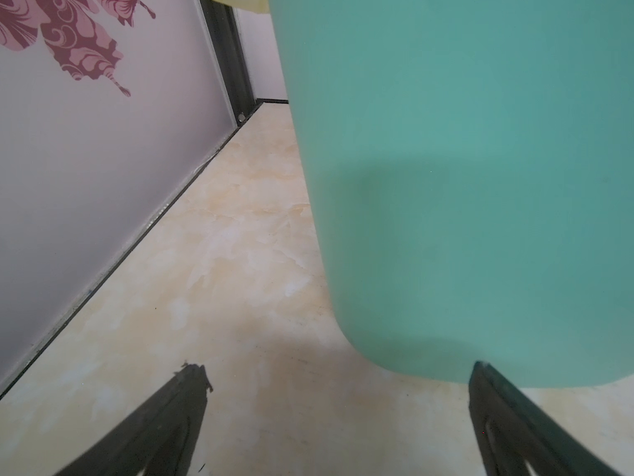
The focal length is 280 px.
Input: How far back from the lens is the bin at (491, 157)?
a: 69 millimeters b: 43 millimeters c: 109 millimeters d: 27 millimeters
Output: a
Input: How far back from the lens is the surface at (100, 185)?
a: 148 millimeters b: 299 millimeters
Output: b
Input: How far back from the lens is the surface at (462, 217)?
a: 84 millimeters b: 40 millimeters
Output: a
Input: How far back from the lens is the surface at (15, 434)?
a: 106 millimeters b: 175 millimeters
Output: b
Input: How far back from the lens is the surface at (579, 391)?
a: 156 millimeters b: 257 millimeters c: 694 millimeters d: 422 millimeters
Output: a
